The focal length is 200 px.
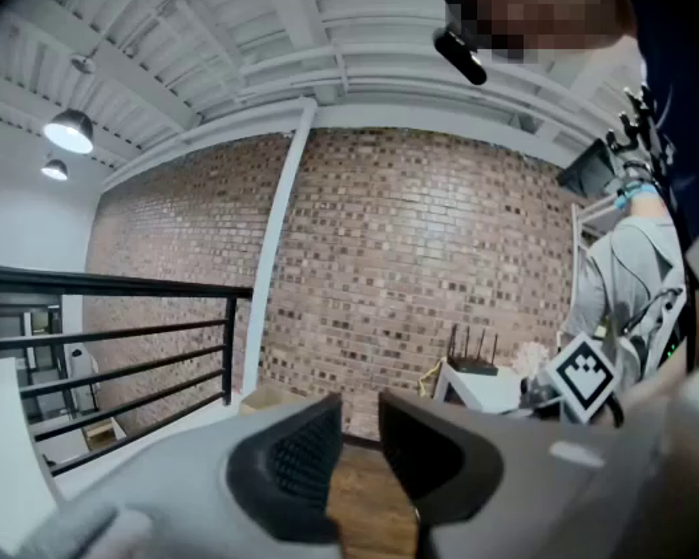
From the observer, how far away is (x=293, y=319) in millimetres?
1364

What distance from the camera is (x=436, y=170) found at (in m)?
1.347

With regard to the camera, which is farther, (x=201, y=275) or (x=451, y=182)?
(x=201, y=275)

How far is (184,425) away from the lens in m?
0.821

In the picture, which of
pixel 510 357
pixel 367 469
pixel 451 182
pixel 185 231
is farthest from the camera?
pixel 185 231

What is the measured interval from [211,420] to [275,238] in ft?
4.313

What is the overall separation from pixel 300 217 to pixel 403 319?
3.462ft

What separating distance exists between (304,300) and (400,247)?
747mm

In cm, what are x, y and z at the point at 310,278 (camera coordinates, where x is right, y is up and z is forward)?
(-27.5, 1.1, 138.7)

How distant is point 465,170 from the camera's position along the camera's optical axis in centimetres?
130.4

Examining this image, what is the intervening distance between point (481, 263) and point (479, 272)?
6.7cm

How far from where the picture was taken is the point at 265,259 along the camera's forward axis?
129.9cm

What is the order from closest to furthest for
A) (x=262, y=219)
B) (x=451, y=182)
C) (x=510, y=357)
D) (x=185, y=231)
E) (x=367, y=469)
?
1. (x=367, y=469)
2. (x=510, y=357)
3. (x=451, y=182)
4. (x=262, y=219)
5. (x=185, y=231)

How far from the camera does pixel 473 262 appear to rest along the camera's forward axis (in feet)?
3.920

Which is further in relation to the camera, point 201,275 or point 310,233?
point 201,275

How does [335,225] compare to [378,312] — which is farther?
[335,225]

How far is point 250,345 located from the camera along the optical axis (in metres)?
1.227

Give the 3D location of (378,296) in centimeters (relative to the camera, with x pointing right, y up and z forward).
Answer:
(18.6, -11.1, 127.8)

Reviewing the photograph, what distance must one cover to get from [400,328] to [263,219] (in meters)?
1.371

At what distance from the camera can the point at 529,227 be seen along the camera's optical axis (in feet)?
3.746

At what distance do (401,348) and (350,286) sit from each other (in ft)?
1.737

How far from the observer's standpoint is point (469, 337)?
1.125 metres

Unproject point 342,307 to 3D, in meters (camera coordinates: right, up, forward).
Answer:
(-0.048, -0.185, 1.311)
